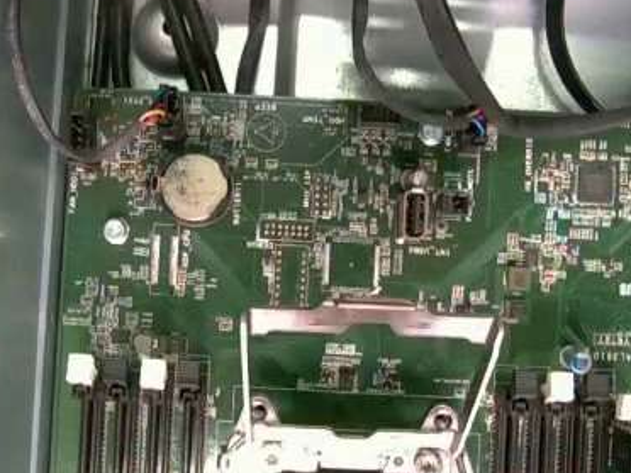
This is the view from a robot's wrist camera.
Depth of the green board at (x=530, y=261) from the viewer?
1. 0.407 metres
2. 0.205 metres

2

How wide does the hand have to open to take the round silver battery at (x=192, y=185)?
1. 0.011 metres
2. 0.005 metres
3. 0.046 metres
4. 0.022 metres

4

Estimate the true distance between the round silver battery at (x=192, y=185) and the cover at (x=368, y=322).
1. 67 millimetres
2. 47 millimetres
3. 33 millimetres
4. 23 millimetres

1

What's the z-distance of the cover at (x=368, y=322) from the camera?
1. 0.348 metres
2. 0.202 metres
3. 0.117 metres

2

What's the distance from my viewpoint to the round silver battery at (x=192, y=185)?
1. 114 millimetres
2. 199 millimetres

2

